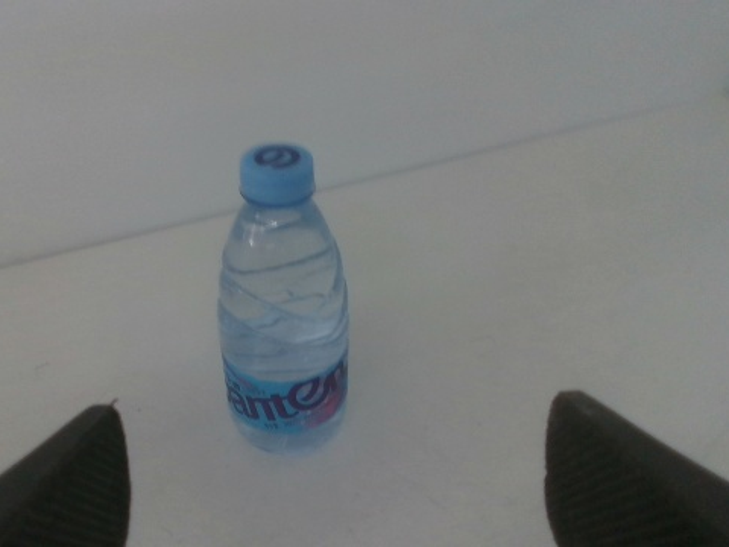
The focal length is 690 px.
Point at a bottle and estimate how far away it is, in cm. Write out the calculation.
Pixel: (281, 310)
Endpoints: (217, 297), (348, 297)
Span in the image = 348 - 217 = 131 px
Physical span ≈ 6.5 cm
Depth = focal length × physical span / span in the image = 690 × 6.5 / 131 = 34.2 cm
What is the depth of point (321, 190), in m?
0.592
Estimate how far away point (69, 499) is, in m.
0.095
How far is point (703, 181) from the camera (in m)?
0.605
